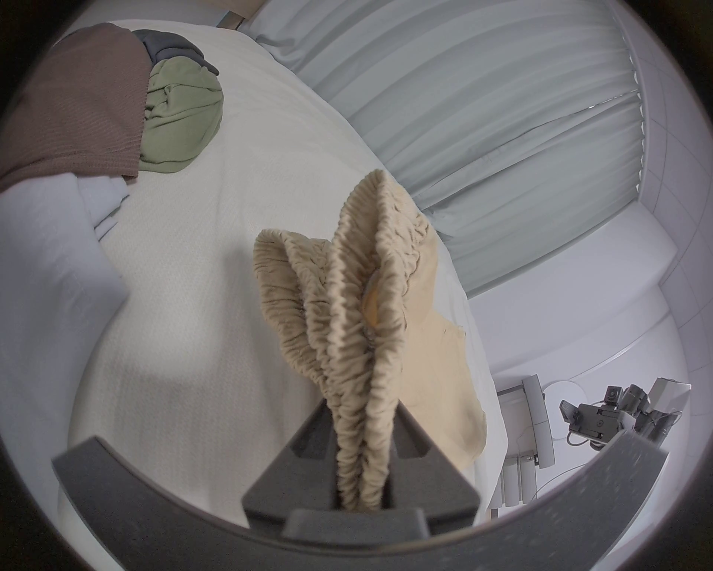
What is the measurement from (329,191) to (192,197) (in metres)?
0.192

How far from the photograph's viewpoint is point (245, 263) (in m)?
0.121

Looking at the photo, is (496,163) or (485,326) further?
(485,326)

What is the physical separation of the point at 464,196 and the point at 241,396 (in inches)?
58.56

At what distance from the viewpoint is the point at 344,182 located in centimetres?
32.0

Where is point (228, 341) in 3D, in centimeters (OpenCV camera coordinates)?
(-7.1, 3.1, 9.3)

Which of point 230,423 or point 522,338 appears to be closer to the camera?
point 230,423

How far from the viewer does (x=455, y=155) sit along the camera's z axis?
0.948 m

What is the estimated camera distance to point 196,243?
9.7 centimetres

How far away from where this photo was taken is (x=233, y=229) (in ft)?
0.402

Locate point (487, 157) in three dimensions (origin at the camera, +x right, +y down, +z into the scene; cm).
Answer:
(79.3, -77.5, 88.4)

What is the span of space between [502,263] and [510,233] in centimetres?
36.6

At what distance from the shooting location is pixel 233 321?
10.0 centimetres

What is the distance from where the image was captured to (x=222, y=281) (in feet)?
0.341

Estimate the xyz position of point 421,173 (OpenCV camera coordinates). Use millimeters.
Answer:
(410, -702, 1068)

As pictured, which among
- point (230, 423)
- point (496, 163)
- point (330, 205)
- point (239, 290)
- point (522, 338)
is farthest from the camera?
point (522, 338)

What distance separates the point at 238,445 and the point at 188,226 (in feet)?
0.426

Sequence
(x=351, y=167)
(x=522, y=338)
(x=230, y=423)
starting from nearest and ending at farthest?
(x=230, y=423) < (x=351, y=167) < (x=522, y=338)

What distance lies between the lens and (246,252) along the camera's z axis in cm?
12.4

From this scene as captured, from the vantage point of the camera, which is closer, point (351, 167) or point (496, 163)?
point (351, 167)

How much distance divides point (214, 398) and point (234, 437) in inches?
0.89

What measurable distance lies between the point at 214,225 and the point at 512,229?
185.6 cm

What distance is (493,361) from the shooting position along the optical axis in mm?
1560
